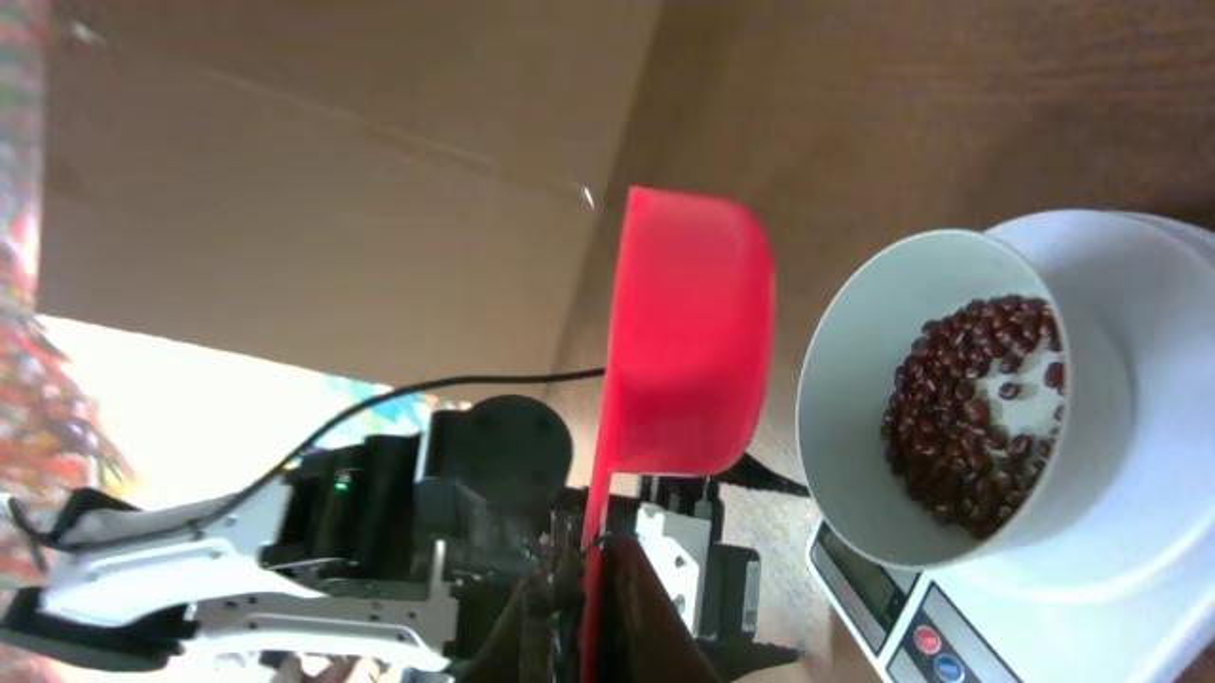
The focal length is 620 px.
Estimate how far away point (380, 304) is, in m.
0.97
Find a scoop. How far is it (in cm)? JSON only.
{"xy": [693, 300], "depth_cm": 11.0}
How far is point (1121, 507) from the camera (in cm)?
18.9
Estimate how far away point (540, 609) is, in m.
0.07
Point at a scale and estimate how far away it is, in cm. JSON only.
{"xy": [1001, 617], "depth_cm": 23.3}
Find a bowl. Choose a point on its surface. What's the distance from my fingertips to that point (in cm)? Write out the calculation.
Where the fingertips would meet: at (600, 566), depth ≈ 9.5 cm
Bowl: at (942, 268), depth ≈ 24.0 cm
Forward = object depth − fingertip depth = 24.0 − 9.5 = 14.5 cm
Right of the fingertips ≈ 13.4 cm
Down from the fingertips ≈ -6.3 cm
Straight-line distance = √(forward² + right² + down²) = √(14.5² + 13.4² + (-6.3)²) = 20.7 cm
